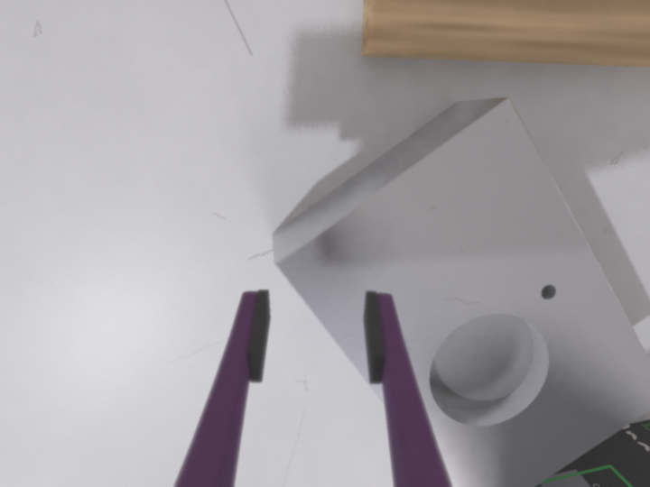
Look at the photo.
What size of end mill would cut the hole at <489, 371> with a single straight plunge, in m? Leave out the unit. 0.040
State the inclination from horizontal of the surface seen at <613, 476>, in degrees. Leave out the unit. 90
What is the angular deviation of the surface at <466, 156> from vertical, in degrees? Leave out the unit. 90
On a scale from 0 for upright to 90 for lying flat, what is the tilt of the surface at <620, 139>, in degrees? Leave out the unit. 90
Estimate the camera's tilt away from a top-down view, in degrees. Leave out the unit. 16
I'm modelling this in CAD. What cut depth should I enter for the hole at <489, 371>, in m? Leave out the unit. 0.009
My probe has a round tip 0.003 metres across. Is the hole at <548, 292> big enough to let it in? Yes
